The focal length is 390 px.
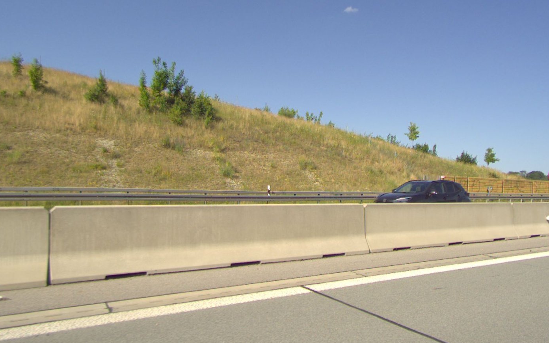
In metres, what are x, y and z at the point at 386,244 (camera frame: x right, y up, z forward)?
(2.48, -1.56, 8.63)

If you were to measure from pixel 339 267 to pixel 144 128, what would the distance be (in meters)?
26.5

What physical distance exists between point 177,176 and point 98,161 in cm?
499

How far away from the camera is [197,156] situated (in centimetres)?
2902

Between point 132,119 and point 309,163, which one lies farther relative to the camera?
point 309,163

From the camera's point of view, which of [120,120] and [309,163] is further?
[309,163]

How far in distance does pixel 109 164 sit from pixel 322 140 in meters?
22.8

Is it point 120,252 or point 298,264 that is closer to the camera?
point 120,252

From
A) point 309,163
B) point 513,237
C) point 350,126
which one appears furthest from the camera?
point 350,126

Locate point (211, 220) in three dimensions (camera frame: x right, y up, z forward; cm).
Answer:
(-107, -80, 654)

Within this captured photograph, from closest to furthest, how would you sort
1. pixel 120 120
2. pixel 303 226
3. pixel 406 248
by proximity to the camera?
pixel 303 226
pixel 406 248
pixel 120 120

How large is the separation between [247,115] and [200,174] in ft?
48.5

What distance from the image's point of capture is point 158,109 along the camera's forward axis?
33.7 m

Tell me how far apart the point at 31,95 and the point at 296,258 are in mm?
29083

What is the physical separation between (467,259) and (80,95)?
32.0m

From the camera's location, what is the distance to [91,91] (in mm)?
31228

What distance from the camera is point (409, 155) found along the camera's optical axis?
46.6 m

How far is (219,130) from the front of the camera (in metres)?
34.5

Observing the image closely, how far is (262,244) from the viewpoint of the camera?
7038 mm

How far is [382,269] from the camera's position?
6641 mm

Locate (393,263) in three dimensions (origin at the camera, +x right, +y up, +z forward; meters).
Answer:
(2.17, -1.63, 7.13)

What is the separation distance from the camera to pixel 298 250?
7323 mm

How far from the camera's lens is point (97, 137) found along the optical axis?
1065 inches
